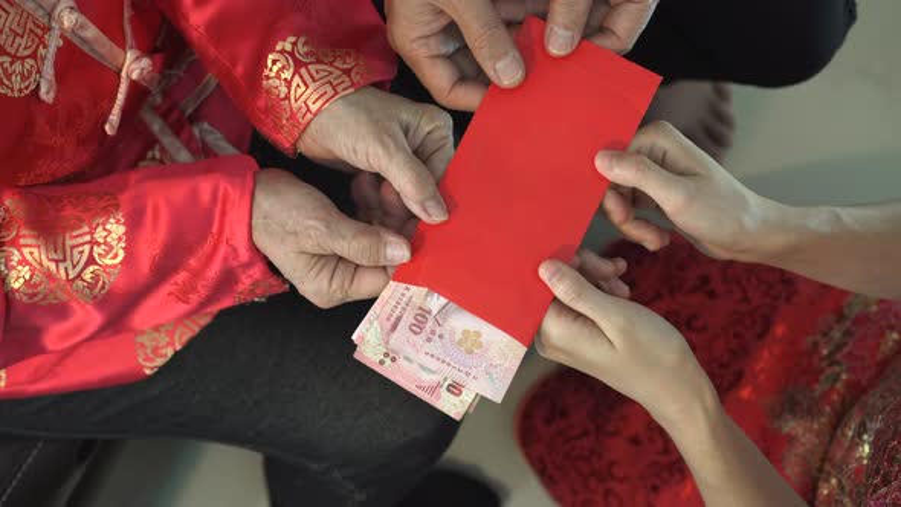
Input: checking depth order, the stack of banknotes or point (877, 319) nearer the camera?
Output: the stack of banknotes
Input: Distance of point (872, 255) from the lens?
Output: 695 mm
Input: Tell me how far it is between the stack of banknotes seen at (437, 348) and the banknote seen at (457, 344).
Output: 13 mm
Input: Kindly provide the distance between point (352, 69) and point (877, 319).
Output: 403 mm
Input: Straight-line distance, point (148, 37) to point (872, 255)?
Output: 478 mm
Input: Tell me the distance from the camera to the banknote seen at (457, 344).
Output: 615 mm
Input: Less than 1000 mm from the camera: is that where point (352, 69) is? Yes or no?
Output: yes
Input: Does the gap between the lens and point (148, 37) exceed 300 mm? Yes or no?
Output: yes
